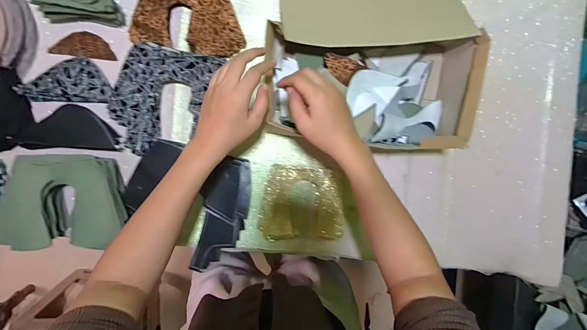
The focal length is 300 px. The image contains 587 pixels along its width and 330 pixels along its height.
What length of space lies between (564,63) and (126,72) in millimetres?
805

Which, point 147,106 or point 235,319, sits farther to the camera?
point 147,106

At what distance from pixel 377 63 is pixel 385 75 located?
0.04 meters

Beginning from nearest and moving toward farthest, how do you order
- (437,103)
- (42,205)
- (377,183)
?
(377,183)
(42,205)
(437,103)

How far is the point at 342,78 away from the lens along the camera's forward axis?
0.52m

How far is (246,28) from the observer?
54.6 centimetres

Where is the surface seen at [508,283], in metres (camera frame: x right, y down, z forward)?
(0.512, 0.283, 0.707)

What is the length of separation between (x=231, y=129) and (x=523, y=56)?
0.60 meters

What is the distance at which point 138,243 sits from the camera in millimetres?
337

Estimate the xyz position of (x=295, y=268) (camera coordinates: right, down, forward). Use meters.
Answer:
(0.005, 0.222, 0.635)

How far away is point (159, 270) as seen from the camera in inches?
14.01

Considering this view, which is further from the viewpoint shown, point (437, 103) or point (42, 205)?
point (437, 103)

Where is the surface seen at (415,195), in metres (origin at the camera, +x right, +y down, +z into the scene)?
(0.235, 0.058, 0.573)

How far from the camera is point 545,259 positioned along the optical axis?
0.57 metres

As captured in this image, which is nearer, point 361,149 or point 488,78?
point 361,149

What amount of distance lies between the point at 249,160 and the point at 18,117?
380 millimetres

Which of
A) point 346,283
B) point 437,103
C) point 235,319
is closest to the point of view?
point 235,319

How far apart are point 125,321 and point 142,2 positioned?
0.48m

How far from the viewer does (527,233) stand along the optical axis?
1.877 feet

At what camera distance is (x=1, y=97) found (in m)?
0.47

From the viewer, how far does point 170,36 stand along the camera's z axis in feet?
1.72

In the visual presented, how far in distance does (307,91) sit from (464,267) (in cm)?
48.9

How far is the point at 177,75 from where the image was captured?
19.63 inches
